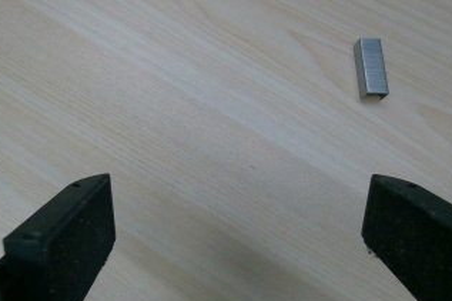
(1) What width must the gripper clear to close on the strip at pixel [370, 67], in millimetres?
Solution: 14 mm
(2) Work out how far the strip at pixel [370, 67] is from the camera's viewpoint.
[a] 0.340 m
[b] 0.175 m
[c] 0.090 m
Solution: b
